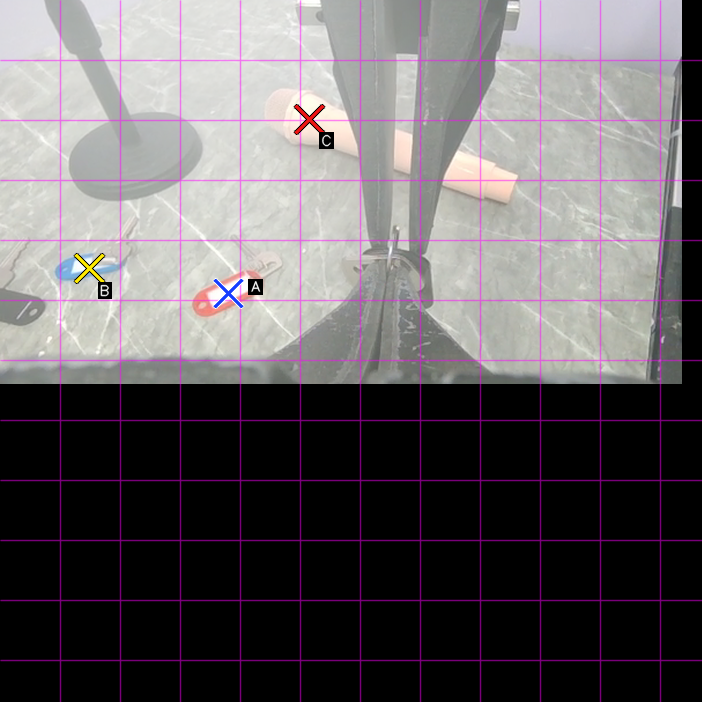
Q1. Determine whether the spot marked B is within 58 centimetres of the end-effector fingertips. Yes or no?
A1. Yes

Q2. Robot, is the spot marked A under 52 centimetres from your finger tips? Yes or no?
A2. Yes

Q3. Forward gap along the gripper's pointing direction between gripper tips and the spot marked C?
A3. 26 centimetres

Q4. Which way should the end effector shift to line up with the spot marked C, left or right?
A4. Left

